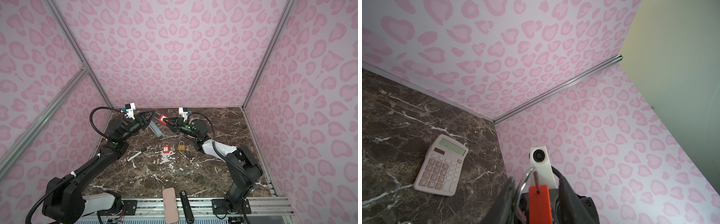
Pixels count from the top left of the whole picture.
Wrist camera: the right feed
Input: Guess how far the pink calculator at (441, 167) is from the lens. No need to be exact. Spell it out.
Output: Fifteen inches
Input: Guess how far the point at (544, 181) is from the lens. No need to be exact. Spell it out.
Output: Nine inches
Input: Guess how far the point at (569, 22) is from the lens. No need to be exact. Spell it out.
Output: Nineteen inches
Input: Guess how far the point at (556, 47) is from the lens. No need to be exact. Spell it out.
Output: Twenty-three inches
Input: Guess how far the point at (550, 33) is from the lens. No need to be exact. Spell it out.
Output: Twenty inches
